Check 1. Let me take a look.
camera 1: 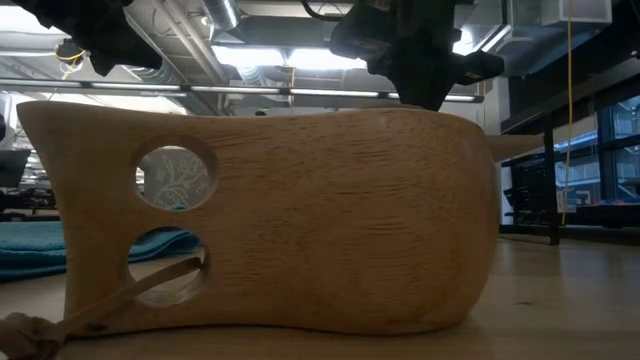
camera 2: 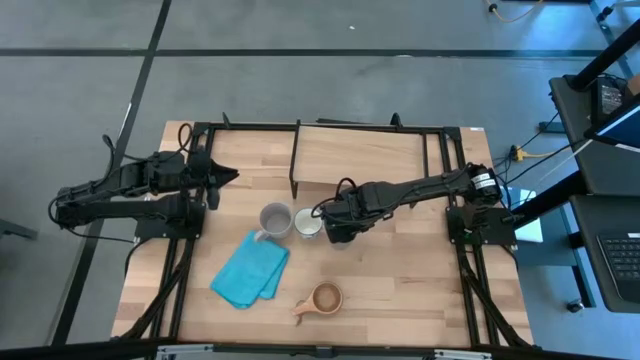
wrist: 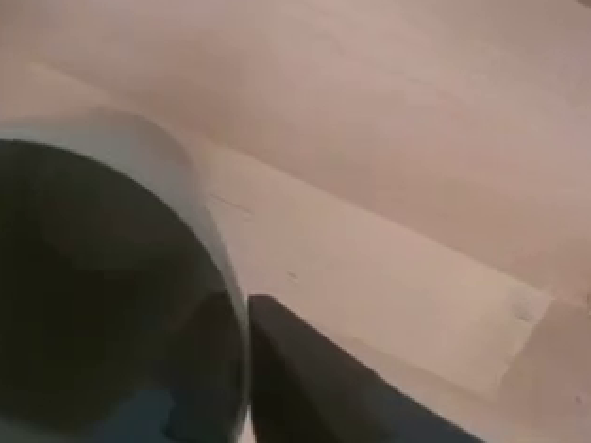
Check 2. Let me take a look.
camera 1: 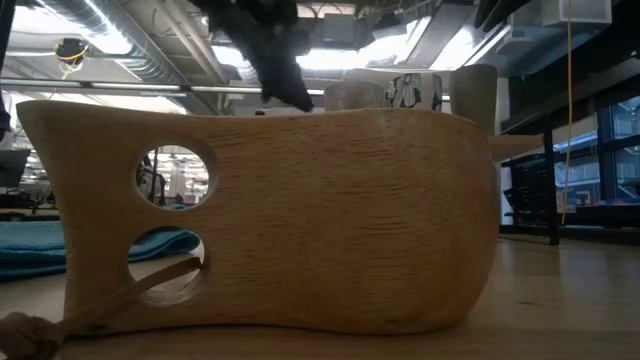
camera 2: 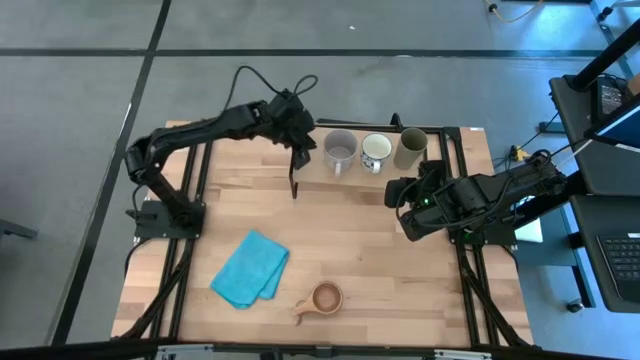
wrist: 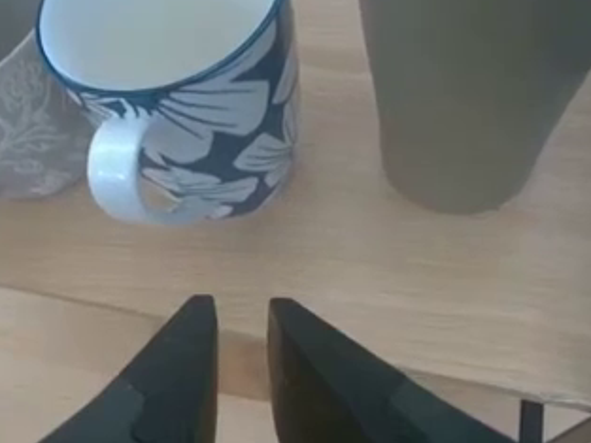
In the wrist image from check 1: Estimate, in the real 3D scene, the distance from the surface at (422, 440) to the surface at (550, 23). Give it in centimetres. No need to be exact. 19 centimetres
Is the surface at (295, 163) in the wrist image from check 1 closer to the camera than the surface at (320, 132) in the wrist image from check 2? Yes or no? yes
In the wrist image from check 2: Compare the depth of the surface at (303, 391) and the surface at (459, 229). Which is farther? the surface at (459, 229)
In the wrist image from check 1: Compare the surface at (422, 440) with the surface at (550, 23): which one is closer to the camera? the surface at (422, 440)
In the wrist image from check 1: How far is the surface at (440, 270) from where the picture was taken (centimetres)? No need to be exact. 24 centimetres
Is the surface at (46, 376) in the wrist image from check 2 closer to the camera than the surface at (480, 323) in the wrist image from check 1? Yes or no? no
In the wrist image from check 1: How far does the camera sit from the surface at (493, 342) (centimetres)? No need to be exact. 25 centimetres
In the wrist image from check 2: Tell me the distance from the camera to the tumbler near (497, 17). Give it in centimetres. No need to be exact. 15 centimetres
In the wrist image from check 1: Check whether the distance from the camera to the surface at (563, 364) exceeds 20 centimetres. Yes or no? yes
